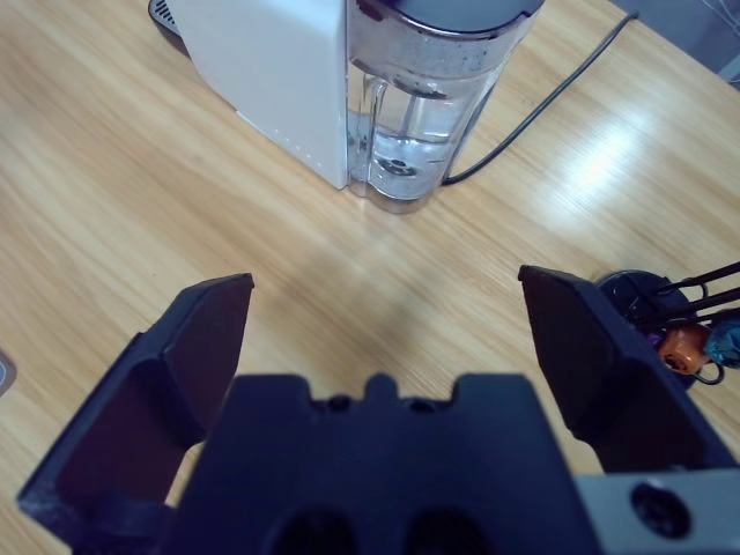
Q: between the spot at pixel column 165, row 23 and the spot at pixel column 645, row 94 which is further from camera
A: The spot at pixel column 645, row 94.
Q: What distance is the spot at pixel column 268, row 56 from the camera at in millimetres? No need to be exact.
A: 217 millimeters.
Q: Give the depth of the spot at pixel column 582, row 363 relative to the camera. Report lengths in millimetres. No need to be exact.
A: 83 millimeters.
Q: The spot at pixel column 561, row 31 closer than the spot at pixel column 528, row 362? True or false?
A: False.
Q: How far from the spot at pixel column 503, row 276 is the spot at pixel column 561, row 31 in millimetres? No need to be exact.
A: 313 millimeters.
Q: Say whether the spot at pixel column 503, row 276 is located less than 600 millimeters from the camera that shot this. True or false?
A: True.
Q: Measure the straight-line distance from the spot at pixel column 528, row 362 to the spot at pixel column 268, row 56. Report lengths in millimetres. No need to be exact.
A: 291 millimeters.
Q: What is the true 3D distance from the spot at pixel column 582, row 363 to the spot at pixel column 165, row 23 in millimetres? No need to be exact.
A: 429 millimeters.
